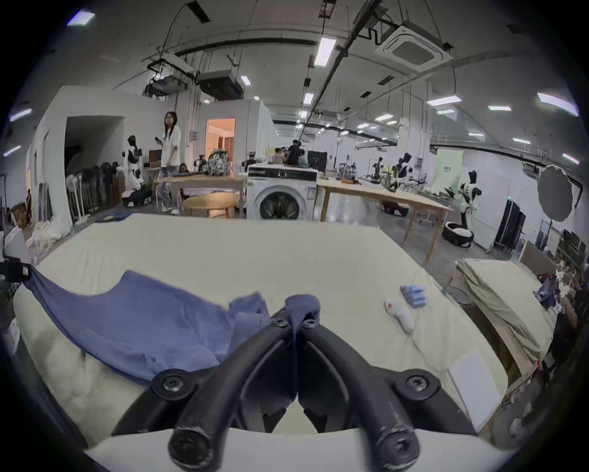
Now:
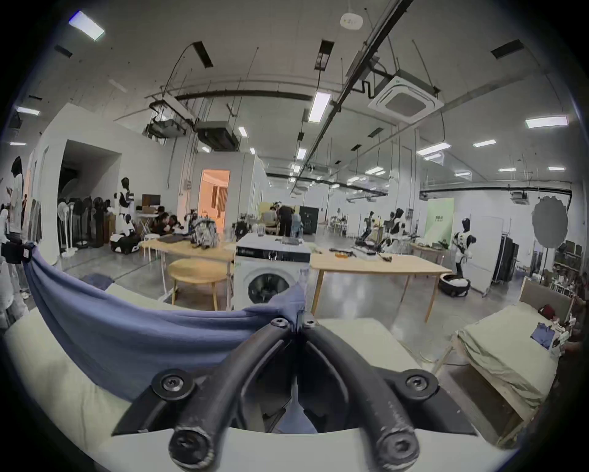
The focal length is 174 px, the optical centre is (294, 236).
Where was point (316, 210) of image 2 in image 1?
[324, 155]
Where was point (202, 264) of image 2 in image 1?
[215, 196]
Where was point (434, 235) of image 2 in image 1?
[442, 185]
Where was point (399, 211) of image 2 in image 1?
[407, 156]
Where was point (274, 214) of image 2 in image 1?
[282, 156]
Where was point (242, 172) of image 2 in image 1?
[248, 119]
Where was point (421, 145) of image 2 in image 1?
[432, 96]
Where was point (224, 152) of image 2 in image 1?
[228, 100]
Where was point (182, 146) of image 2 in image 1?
[184, 100]
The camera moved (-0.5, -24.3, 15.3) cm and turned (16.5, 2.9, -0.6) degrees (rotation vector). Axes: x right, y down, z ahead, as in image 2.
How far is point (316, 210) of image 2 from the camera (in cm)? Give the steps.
Same point in image 1: (324, 155)
Lens distortion: too large to triangulate
Estimated depth ≈ 795.3 cm
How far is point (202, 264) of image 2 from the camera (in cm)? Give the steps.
Same point in image 1: (215, 196)
Lens distortion: too large to triangulate
Estimated depth ≈ 176.9 cm
